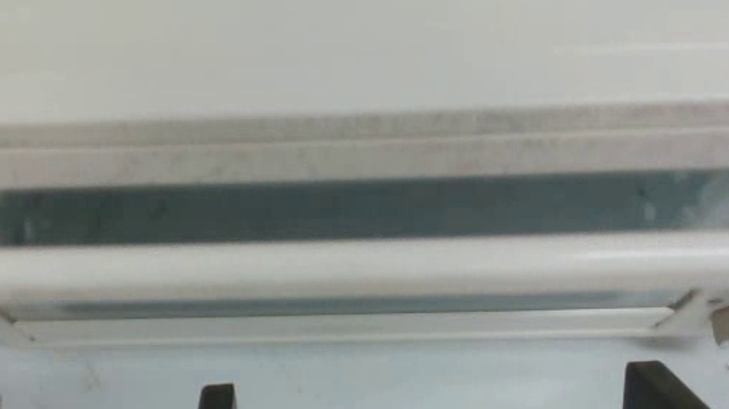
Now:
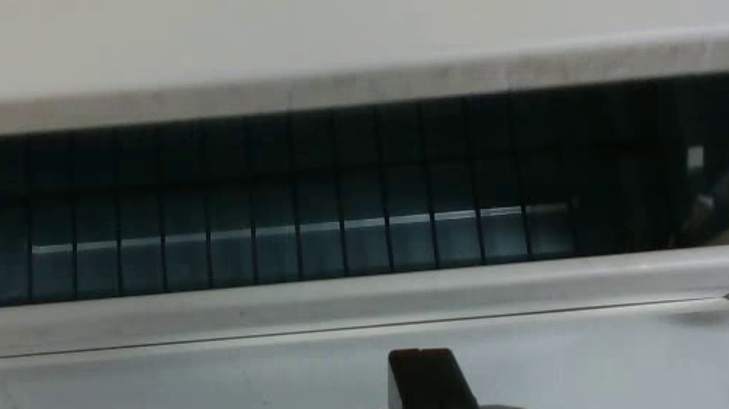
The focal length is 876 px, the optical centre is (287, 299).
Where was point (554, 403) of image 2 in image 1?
[537, 405]
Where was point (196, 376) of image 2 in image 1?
[245, 365]
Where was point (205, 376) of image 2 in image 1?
[252, 366]
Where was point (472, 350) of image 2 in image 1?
[472, 358]
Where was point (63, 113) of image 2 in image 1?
[205, 129]
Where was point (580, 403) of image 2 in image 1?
[558, 406]
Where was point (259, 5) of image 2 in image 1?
[331, 70]
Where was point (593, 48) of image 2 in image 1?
[535, 108]
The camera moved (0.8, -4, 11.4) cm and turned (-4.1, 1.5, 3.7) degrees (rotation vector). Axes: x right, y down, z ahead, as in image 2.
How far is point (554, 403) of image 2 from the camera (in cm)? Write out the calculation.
Match in image 1: (537, 405)
Lens distortion: small
Corrected for the turn = (537, 405) rotated by (4.1, -1.5, -3.7) degrees = (515, 326)
Shift in y = 326 - 403 = -77 px
Pixels from centre = 326 - 299 = 27 px
Depth = (focal length · move down - pixels from centre · move ahead) / shift = (876 · (-4) - 27 · 11.4) / (-77) = (-3504 - 307.8) / (-77) = -3811.8 / (-77) = 49.5 cm
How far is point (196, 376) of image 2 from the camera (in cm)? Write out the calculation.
Match in image 1: (245, 365)
Lens distortion: small
Corrected for the turn = (245, 365) rotated by (4.1, -1.5, -3.7) degrees = (224, 306)
Shift in y = 306 - 376 = -70 px
Pixels from centre = 306 - 299 = 7 px
Depth = (focal length · move down - pixels from centre · move ahead) / shift = (876 · (-4) - 7 · 11.4) / (-70) = (-3504 - 79.8) / (-70) = -3583.8 / (-70) = 51.2 cm
